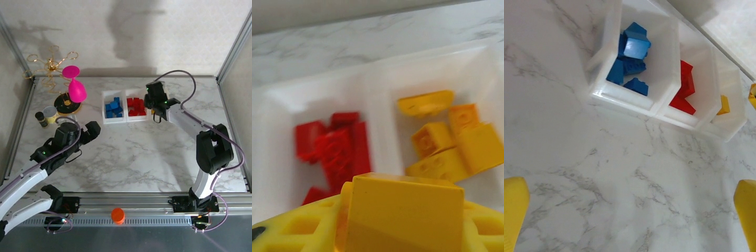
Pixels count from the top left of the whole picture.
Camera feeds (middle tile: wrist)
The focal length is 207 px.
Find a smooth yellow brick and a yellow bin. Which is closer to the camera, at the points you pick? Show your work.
Smooth yellow brick: at (406, 207), depth ≈ 6.2 cm
Yellow bin: at (500, 78), depth ≈ 18.2 cm
Depths: 6.2 < 18.2
Closer to the camera: smooth yellow brick
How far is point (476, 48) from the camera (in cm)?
19.3
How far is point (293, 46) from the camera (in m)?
0.335
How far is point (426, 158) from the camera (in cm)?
21.6
